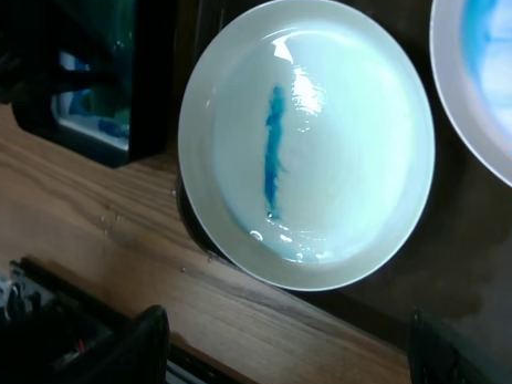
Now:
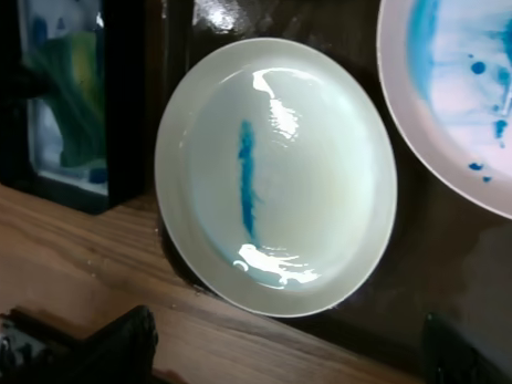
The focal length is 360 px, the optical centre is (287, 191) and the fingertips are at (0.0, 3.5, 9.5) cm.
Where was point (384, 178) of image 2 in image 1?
[419, 160]
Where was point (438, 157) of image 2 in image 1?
[482, 141]
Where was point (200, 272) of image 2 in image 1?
[216, 239]
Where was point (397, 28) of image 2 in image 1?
out of view
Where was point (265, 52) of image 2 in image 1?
[307, 12]
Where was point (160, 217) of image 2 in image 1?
[180, 179]
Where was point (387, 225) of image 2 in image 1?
[417, 208]
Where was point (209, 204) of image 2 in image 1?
[231, 169]
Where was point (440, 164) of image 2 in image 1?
[484, 148]
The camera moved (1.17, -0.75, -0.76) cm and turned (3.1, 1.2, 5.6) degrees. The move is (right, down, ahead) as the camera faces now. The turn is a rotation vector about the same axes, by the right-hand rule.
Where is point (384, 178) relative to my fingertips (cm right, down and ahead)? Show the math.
Match in image 1: (419, 160)
Lens distortion: small
Without the rotation = (419, 160) rotated by (-3.1, -1.2, -5.6) degrees = (407, 167)
Parallax in x = 407 - 384 = 23 px
Pixels from centre = 407 - 287 = 120 px
Depth = (focal length · move right - pixels from centre · move ahead) / parallax = (360 · 1.17 - 120 · (-0.76)) / 23 = (421.2 - (-91.2)) / 23 = 512.4 / 23 = 22.3 cm
Right of the camera = (x - centre x) · depth / focal length = (384 - 287) · 22.3 / 360 = 6.0 cm
Down from the camera = (y - centre y) · depth / focal length = (178 - 191) · 22.3 / 360 = -0.8 cm
From the fingertips = (right, down, depth) - fingertips = (6.0, -0.8, 22.3) - (0.0, 3.5, 9.5) = (6.0, -4.3, 12.8) cm
Would the fingertips close on that exact spot? no
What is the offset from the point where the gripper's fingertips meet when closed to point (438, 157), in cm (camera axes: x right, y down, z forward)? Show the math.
Match in image 1: (482, 141)
Lens distortion: small
Without the rotation = (482, 141) rotated by (-3.1, -1.2, -5.6) degrees = (466, 143)
Parallax in x = 466 - 438 = 28 px
Pixels from centre = 466 - 287 = 179 px
Depth = (focal length · move right - pixels from centre · move ahead) / parallax = (360 · 1.17 - 179 · (-0.76)) / 28 = (421.2 - (-136.04)) / 28 = 557.24 / 28 = 19.9 cm
Right of the camera = (x - centre x) · depth / focal length = (438 - 287) · 19.9 / 360 = 8.3 cm
Down from the camera = (y - centre y) · depth / focal length = (157 - 191) · 19.9 / 360 = -1.9 cm
From the fingertips = (right, down, depth) - fingertips = (8.3, -1.9, 19.9) - (0.0, 3.5, 9.5) = (8.3, -5.4, 10.4) cm
Would the fingertips close on that exact spot? no
